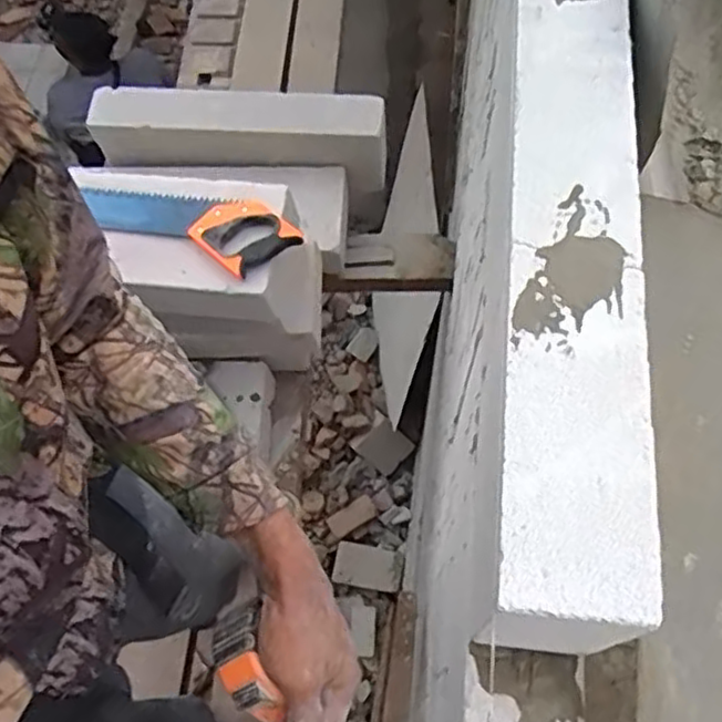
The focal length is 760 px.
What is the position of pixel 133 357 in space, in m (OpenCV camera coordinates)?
(-0.147, -0.002, 0.487)

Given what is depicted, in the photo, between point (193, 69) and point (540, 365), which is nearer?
point (540, 365)

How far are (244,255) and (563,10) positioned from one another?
60.6 centimetres

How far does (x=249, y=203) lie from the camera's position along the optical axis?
1186mm

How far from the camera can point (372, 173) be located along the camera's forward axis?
1.568 m

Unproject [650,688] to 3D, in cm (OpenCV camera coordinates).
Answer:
(22.2, 25.1, 58.0)

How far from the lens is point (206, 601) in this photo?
2.846 feet

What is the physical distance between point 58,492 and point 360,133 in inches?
51.50

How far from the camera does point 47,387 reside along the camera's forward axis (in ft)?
1.177

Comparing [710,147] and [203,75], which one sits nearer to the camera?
[710,147]

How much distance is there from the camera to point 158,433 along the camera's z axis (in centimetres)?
49.7

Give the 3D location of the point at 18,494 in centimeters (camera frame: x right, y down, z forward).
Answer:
(-15.2, 5.9, 33.5)

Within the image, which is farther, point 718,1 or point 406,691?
point 406,691

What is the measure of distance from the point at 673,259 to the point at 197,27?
160.5cm

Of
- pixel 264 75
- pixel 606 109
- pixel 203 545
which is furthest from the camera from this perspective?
pixel 264 75

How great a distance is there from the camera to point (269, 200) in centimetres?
118.5

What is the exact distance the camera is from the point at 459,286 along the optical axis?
169.5 centimetres

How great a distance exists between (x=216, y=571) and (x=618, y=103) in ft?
2.073

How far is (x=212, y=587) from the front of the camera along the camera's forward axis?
2.853ft

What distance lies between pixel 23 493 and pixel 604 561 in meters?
0.338

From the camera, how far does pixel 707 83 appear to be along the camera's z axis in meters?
1.096

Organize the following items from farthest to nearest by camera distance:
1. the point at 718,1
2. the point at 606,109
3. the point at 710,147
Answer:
1. the point at 718,1
2. the point at 710,147
3. the point at 606,109

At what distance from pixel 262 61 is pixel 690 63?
107.2 cm
